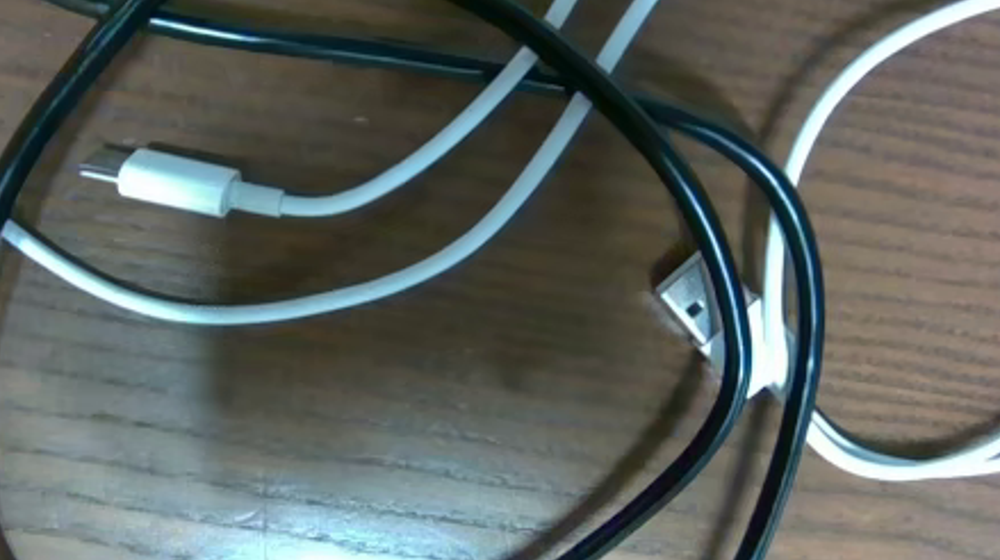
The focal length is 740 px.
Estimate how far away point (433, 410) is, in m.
0.132
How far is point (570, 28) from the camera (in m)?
0.125
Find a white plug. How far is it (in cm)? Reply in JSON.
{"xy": [181, 183], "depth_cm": 11.8}
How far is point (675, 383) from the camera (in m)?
0.135
